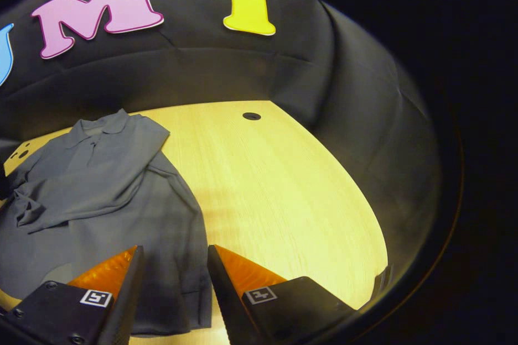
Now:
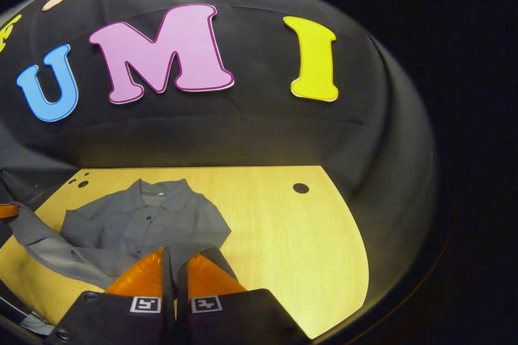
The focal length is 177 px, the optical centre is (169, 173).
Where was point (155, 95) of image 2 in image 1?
[85, 43]
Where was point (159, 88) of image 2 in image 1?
[89, 36]
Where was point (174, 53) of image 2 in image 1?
[106, 6]
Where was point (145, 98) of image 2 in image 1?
[75, 47]
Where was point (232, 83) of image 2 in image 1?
[161, 20]
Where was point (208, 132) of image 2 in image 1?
[140, 68]
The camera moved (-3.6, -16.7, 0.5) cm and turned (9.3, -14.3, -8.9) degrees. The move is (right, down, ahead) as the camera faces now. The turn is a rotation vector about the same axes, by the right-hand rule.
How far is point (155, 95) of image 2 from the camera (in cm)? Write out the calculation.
In image 1: (85, 43)
Lens distortion: too large to triangulate
Estimated depth ≈ 46.7 cm
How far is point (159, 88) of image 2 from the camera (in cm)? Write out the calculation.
In image 1: (89, 36)
Lens distortion: too large to triangulate
Estimated depth ≈ 44.2 cm
